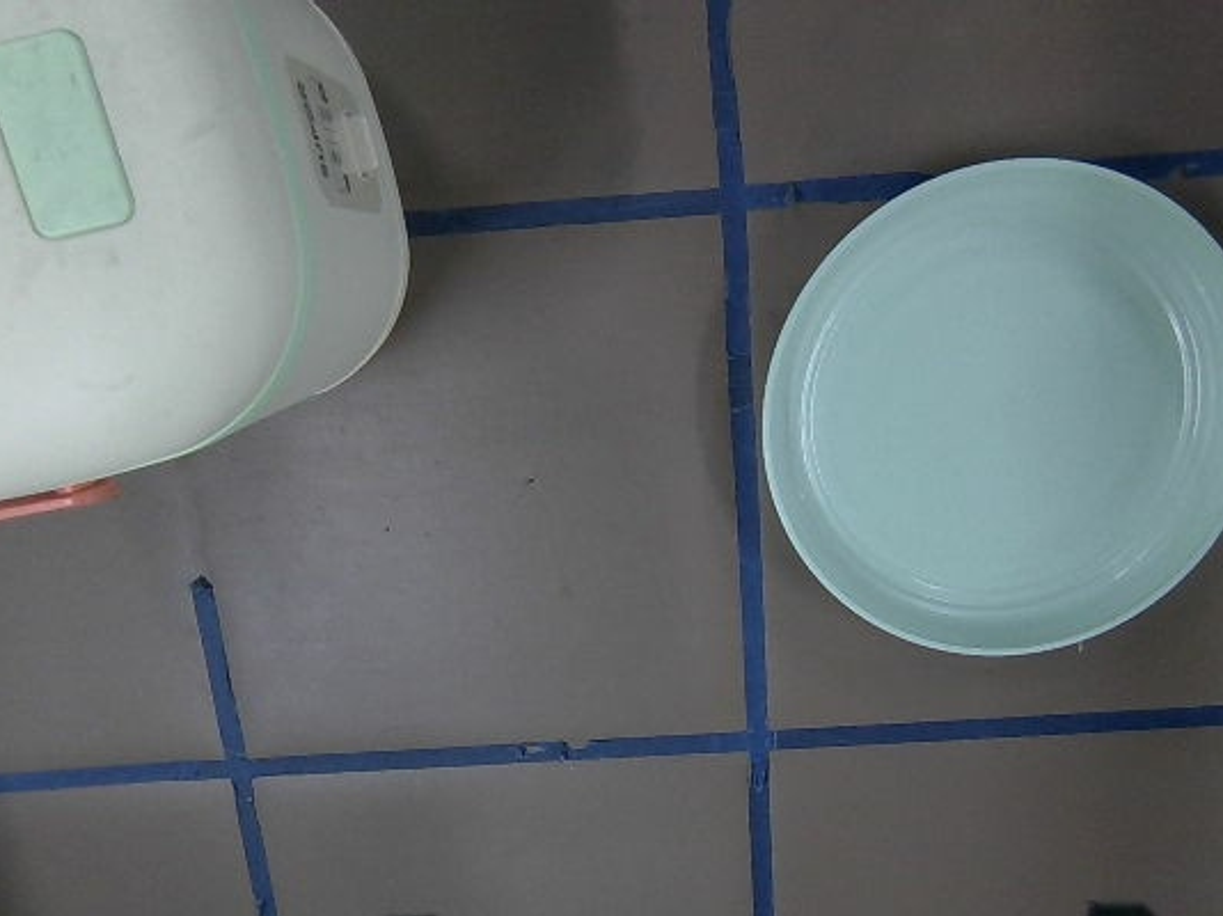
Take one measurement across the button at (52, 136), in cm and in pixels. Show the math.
Real size ≈ 2.5 cm
Endpoints: (6, 151), (106, 119)
Size in the image = sqrt((106 - 6)^2 + (151 - 119)^2) = 105 px
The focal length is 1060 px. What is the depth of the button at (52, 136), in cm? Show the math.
Depth = focal length * real size / size in the image = 1060 * 2.5 / 105 = 25.2 cm
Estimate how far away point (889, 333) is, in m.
0.424
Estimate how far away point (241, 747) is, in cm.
49.7
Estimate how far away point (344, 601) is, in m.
0.475
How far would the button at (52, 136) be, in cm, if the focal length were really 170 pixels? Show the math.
Depth = focal length * real size / size in the image = 170 * 2.5 / 105 = 4.0 cm
